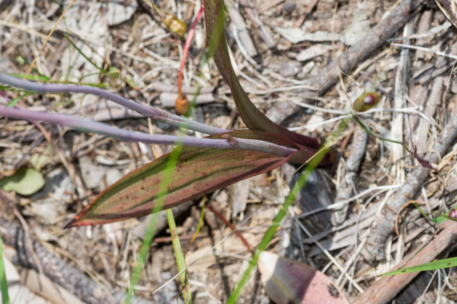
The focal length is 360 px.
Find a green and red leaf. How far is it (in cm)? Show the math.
Pixel: (182, 179)
Opposite edges: (67, 225), (310, 150)
Size in the image = sqrt((310 - 67)**2 + (225 - 150)**2) = 254 px
True size ~ 8.0 cm
Depth = focal length * true size / size in the image = 360 * 8.0 / 254 = 11.3 cm
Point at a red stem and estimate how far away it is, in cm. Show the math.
Pixel: (187, 50)
Opposite edges: (177, 94), (201, 5)
Size in the image = sqrt((201 - 177)**2 + (94 - 5)**2) = 92 px
True size ~ 4.1 cm
Depth = focal length * true size / size in the image = 360 * 4.1 / 92 = 16.0 cm
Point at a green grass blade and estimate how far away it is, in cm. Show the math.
Pixel: (284, 211)
Opposite edges: (228, 303), (344, 119)
Size in the image = sqrt((344 - 228)**2 + (303 - 119)**2) = 218 px
True size ~ 7.4 cm
Depth = focal length * true size / size in the image = 360 * 7.4 / 218 = 12.2 cm
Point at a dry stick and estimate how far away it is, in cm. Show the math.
Pixel: (349, 174)
Opposite edges: (334, 226), (363, 130)
Size in the image = sqrt((363 - 334)**2 + (226 - 130)**2) = 100 px
True size ~ 4.1 cm
Depth = focal length * true size / size in the image = 360 * 4.1 / 100 = 14.8 cm
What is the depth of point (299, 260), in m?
0.15
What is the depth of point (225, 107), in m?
0.17
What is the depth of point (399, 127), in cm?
14.2
